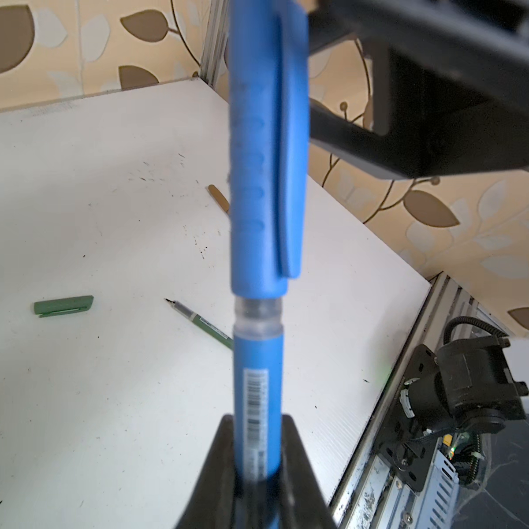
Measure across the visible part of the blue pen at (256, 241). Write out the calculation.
Real size ≈ 1.4 cm
Edges: (231, 242), (301, 241)
Size in pixels = √((301 - 231)² + (242 - 241)²) = 70 px
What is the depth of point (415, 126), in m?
0.11
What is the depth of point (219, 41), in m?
0.71
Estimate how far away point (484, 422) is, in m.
0.31
